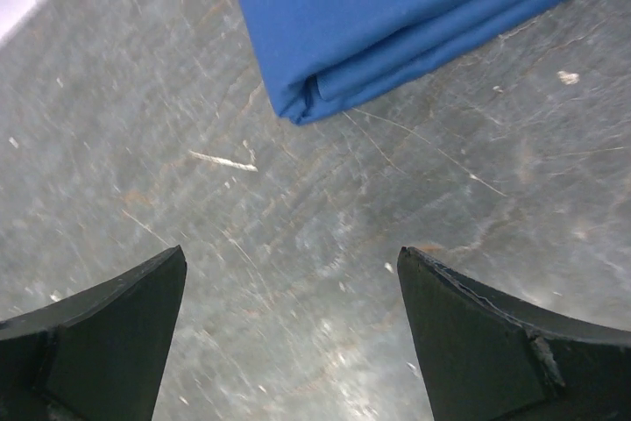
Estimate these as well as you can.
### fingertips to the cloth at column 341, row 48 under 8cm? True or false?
false

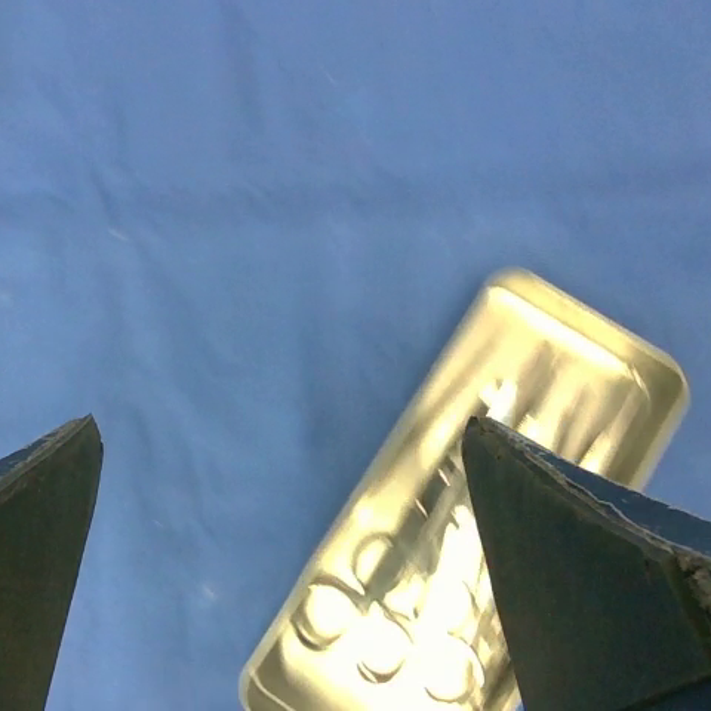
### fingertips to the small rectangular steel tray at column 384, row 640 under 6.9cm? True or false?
false

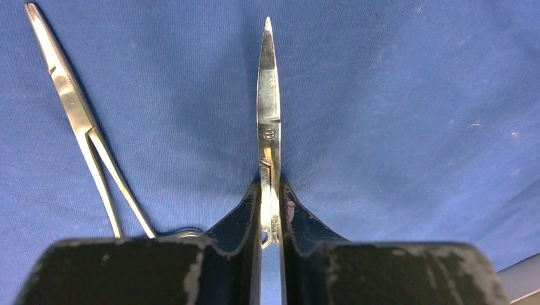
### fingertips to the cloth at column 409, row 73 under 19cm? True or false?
true

